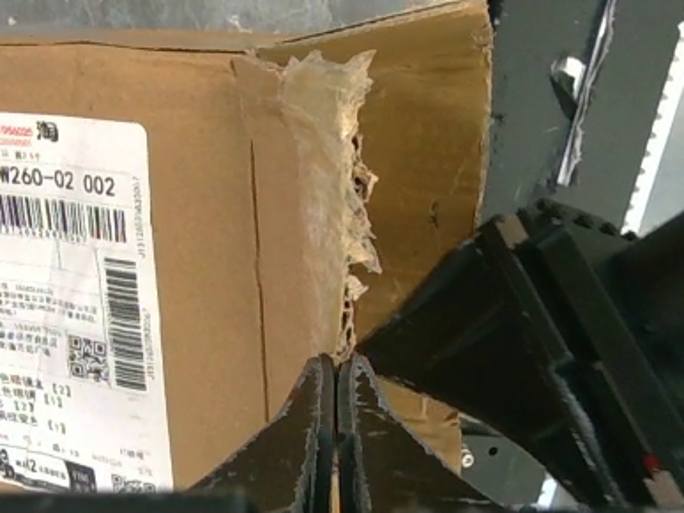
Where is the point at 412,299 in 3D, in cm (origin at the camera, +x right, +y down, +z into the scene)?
(2.5, 1.5, 24.4)

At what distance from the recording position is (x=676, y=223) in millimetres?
191

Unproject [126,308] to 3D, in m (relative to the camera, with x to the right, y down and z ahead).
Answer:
(-0.063, 0.015, 0.204)

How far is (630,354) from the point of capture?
17.9 cm

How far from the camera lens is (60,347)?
0.703 ft

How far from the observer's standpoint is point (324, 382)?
125 millimetres

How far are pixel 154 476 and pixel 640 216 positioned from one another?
12.87 inches

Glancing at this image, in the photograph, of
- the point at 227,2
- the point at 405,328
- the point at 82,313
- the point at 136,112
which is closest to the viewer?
the point at 136,112

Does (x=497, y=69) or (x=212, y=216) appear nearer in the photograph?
(x=212, y=216)

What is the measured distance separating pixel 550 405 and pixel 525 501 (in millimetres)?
283

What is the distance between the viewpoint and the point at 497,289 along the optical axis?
0.702 feet

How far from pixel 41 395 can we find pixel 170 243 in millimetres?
77

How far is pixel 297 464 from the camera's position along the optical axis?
0.286ft

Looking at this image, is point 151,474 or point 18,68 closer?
point 18,68

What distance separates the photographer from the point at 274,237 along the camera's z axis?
0.172m

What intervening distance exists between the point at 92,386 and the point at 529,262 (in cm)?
13.9

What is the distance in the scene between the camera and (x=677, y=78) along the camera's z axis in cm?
40.2

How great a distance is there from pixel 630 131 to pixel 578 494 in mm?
273

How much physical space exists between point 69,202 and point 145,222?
0.024 m

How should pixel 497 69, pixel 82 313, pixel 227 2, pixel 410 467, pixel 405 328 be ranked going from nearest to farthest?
pixel 410 467, pixel 82 313, pixel 405 328, pixel 227 2, pixel 497 69

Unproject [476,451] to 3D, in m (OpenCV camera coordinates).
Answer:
(0.083, 0.121, 0.422)

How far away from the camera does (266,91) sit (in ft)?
0.514

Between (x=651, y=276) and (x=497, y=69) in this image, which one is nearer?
(x=651, y=276)
